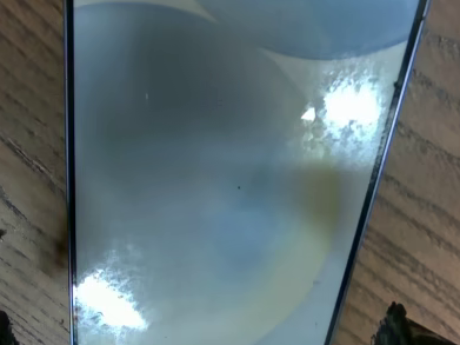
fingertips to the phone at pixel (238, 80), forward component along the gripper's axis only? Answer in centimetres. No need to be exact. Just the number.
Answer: 2
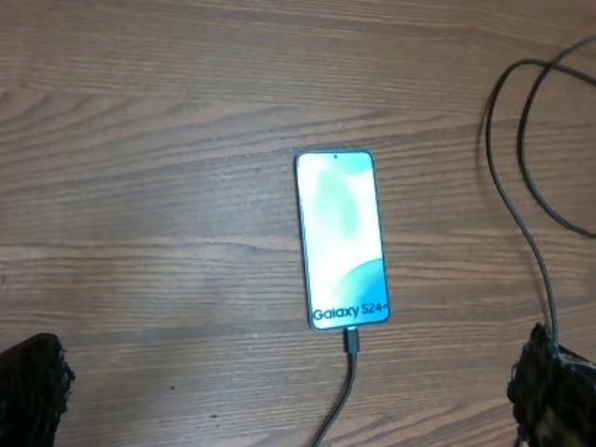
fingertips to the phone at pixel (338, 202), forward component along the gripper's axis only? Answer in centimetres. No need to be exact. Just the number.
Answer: 31
